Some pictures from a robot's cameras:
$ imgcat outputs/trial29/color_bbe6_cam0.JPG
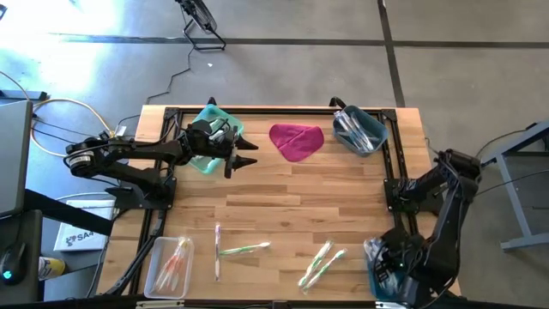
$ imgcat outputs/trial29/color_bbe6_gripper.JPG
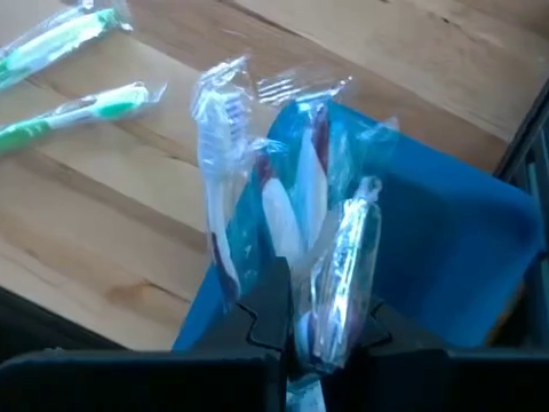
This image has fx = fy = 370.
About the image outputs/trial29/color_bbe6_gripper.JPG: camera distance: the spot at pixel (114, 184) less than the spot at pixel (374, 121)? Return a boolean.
false
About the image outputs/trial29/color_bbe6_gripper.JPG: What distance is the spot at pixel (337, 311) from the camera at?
From where the picture was taken, the spot at pixel (337, 311) is about 71 millimeters away.
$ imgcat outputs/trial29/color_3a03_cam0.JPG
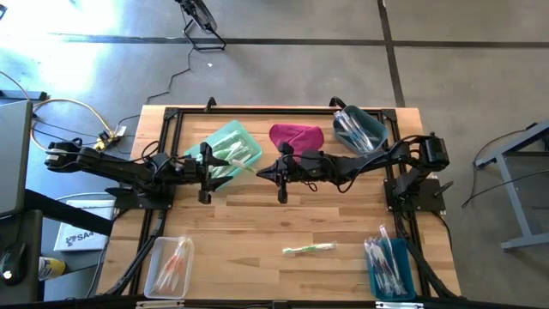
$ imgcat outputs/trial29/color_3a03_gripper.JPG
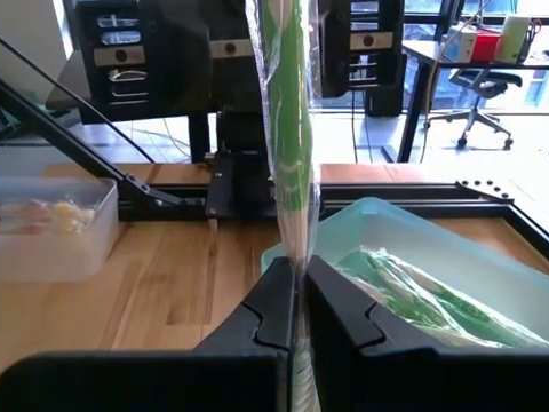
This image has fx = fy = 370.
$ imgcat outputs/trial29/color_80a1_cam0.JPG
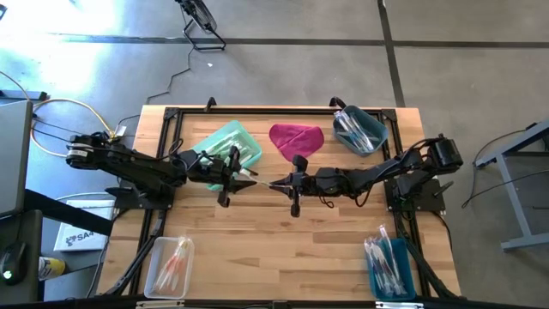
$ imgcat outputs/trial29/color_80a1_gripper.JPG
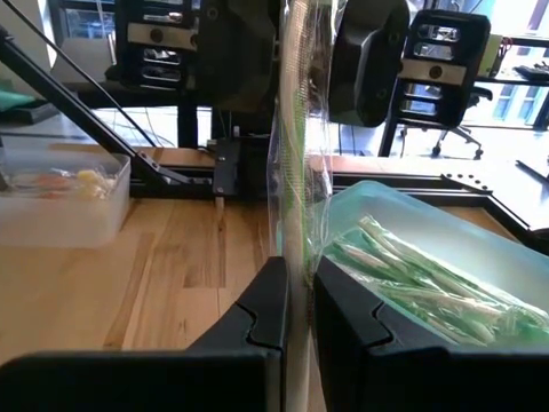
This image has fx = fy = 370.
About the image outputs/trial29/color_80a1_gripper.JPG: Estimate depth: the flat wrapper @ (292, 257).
Relative to the camera, the flat wrapper @ (292, 257) sits at a depth of 98 millimeters.
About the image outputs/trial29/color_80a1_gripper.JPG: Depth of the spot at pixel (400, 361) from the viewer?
The spot at pixel (400, 361) has a depth from the camera of 48 millimeters.
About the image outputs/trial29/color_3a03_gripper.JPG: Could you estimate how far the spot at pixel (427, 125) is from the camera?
The depth of the spot at pixel (427, 125) is 3166 millimeters.
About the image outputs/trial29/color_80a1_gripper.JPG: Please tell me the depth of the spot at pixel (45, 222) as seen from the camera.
From the lens, the spot at pixel (45, 222) is about 390 millimeters away.
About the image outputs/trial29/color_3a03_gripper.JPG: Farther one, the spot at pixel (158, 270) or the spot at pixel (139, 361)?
Comparing how far the spot at pixel (158, 270) and the spot at pixel (139, 361) are from the camera, the farther is the spot at pixel (158, 270).
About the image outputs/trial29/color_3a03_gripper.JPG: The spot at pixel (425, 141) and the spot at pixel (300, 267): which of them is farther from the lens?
Looking at the spot at pixel (425, 141) and the spot at pixel (300, 267), the one further back is the spot at pixel (425, 141).
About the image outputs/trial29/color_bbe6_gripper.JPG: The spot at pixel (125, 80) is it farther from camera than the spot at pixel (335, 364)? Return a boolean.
true
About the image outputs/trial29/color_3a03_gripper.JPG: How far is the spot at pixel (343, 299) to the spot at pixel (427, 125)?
In the real scene, the spot at pixel (343, 299) and the spot at pixel (427, 125) are separated by 3420 millimeters, point to point.
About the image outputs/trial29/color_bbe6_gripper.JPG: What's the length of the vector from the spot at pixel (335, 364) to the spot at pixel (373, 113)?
The spot at pixel (335, 364) and the spot at pixel (373, 113) sit about 179 millimeters from each other.
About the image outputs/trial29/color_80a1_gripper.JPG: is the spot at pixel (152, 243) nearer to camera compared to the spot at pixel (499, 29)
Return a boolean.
true
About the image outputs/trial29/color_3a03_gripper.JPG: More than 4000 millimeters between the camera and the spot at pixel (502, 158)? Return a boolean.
false
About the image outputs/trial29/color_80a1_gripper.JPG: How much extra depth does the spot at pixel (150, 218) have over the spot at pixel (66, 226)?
The camera's distance to the spot at pixel (150, 218) is greater than its distance to the spot at pixel (66, 226) by 85 millimeters.
